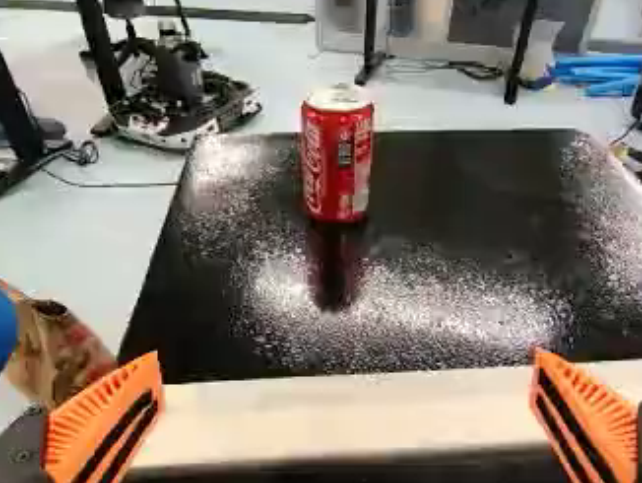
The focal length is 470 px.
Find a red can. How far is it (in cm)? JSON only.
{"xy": [337, 115], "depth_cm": 34.7}
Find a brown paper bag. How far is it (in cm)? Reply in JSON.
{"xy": [58, 359], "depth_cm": 104.0}
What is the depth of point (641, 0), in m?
2.728
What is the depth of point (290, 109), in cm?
250.7
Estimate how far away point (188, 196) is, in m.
0.432
